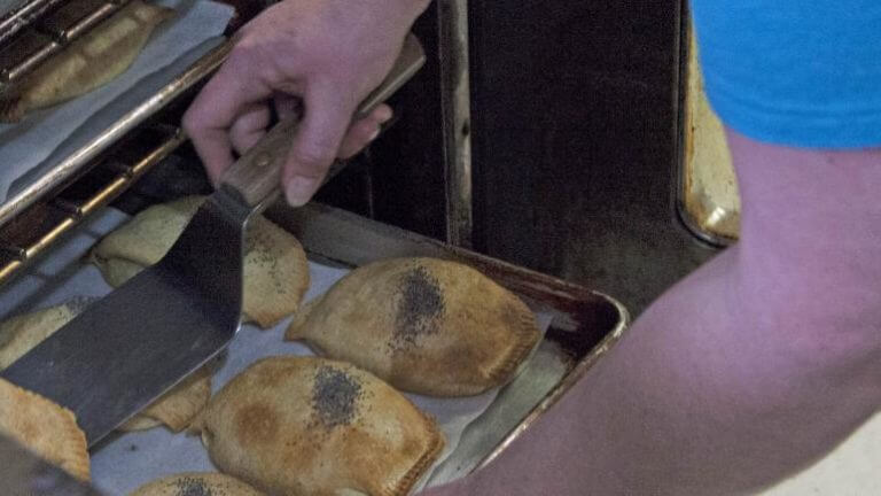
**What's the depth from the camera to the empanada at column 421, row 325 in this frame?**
39.1 in

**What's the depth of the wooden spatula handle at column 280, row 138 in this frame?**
37.7 in

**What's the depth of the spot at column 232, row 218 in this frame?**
37.0 in

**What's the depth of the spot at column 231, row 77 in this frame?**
38.0 in

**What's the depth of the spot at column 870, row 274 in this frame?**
26.4 in

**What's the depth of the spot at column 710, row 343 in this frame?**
27.7 in

